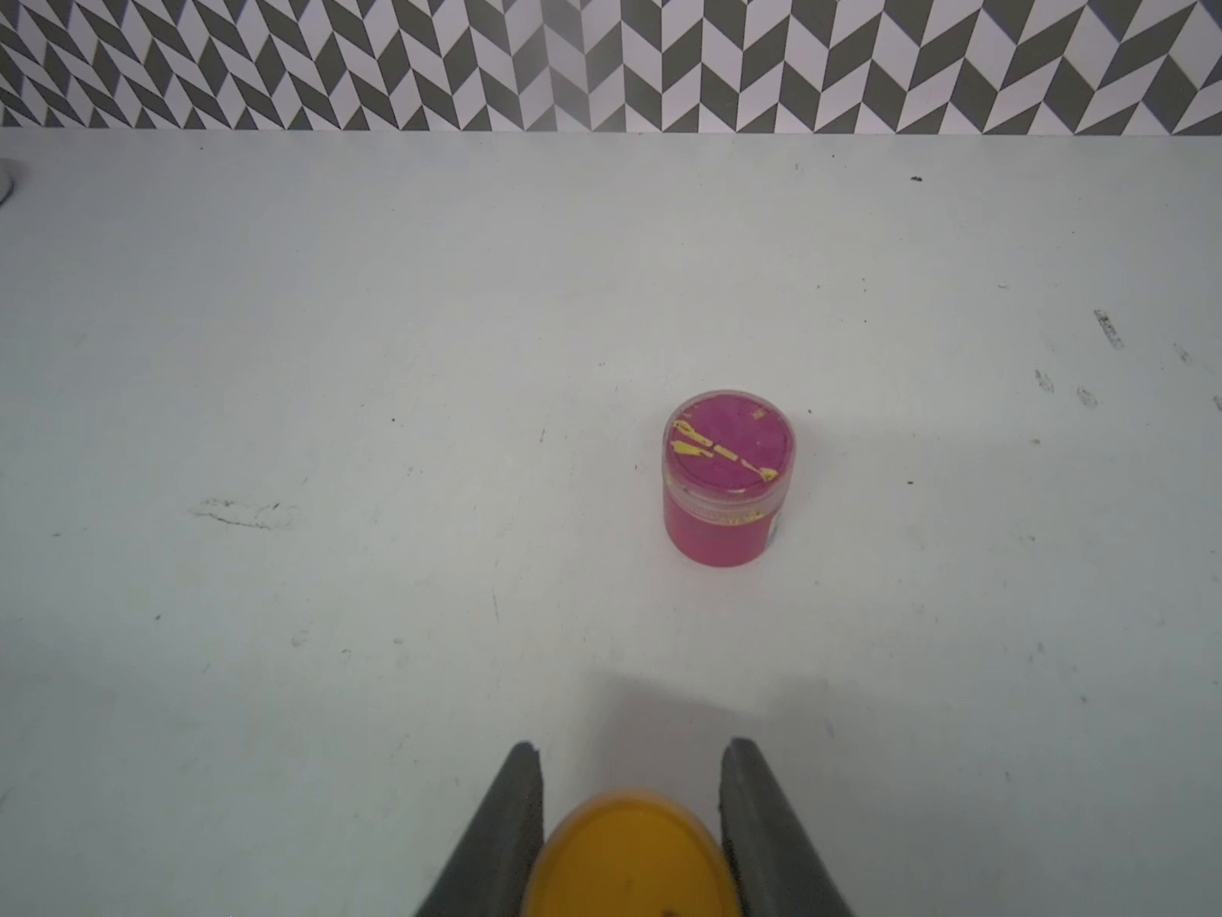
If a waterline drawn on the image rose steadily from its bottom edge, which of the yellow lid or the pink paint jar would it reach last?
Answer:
the pink paint jar
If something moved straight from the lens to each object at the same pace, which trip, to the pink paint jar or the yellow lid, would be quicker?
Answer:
the yellow lid
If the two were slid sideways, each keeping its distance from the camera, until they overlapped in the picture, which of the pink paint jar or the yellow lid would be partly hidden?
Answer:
the pink paint jar
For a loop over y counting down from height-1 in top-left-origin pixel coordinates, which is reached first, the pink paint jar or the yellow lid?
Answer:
the yellow lid
